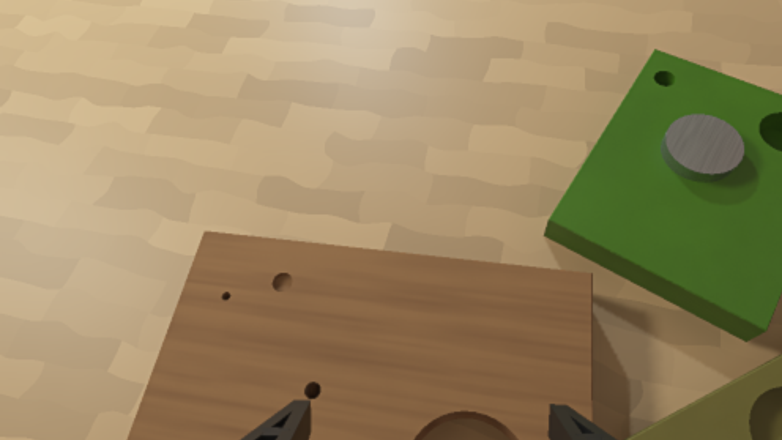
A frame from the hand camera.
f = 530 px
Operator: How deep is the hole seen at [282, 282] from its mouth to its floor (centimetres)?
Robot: 0.3
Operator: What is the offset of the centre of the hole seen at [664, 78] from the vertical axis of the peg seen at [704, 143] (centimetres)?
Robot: 4.8
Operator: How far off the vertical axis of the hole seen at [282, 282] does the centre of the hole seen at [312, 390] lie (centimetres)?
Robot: 5.2
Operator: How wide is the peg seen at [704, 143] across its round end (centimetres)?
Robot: 3.5
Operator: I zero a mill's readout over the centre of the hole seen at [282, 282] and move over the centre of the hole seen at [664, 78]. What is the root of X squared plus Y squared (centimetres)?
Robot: 22.5
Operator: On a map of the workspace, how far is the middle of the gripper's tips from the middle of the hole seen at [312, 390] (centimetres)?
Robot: 5.5
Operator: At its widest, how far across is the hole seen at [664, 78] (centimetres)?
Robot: 1.1
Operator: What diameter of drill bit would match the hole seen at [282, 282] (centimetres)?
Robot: 1.0
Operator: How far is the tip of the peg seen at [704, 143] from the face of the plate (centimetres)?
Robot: 0.8
